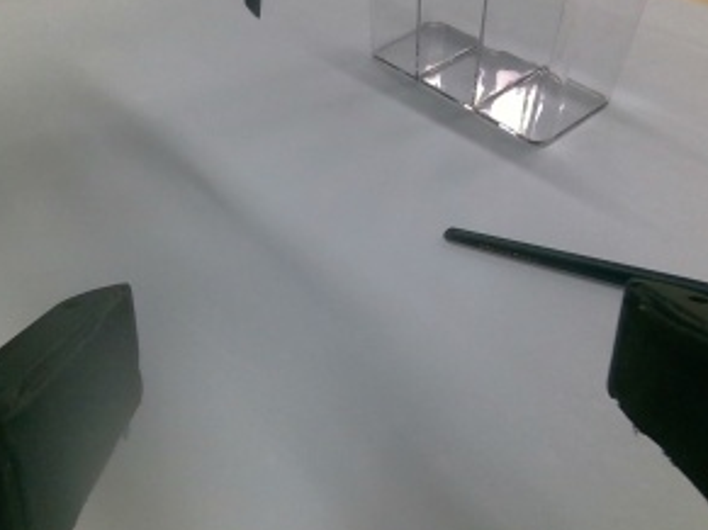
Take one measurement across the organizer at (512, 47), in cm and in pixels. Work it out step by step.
True size ≈ 12.4 cm
Edges: (383, 61), (621, 61)
Apparent size = 621 - 383 = 238 px
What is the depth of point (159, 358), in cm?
19.8
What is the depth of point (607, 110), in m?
0.265
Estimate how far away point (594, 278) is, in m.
0.202
